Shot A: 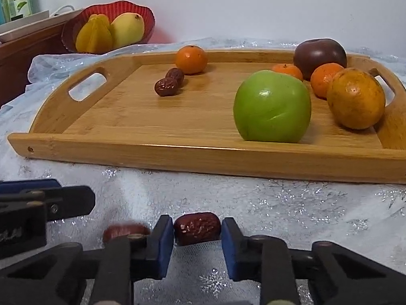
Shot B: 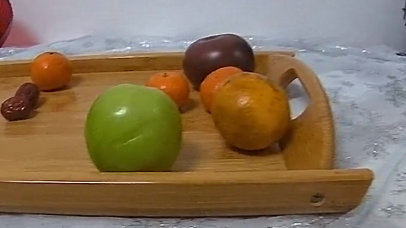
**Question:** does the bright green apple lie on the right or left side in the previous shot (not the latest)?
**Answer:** right

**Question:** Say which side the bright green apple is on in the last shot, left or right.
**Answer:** left

